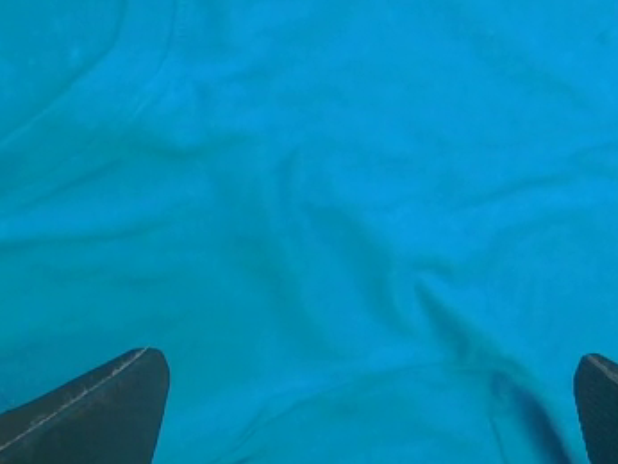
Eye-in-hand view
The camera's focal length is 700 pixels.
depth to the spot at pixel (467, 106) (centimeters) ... 28
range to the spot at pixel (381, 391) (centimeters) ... 27
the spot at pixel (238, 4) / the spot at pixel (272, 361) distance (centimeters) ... 13
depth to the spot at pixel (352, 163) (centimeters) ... 27
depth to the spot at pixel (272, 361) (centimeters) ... 26
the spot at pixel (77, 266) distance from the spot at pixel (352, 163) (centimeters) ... 10
